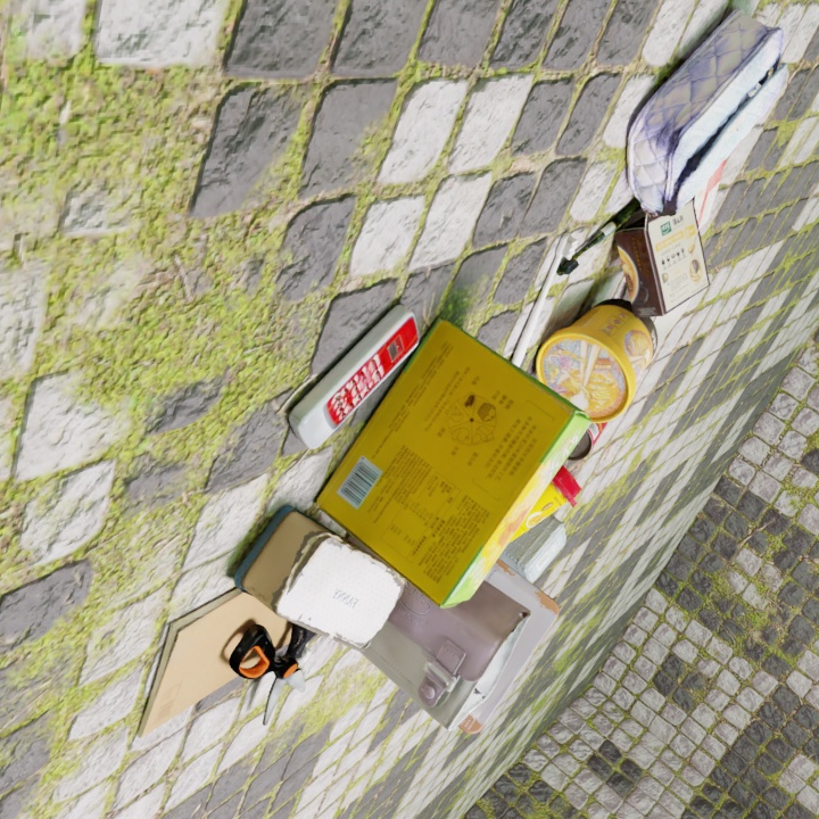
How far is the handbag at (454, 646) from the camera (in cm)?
107.2
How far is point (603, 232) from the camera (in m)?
1.116
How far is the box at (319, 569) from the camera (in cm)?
94.5
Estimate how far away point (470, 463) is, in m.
0.905
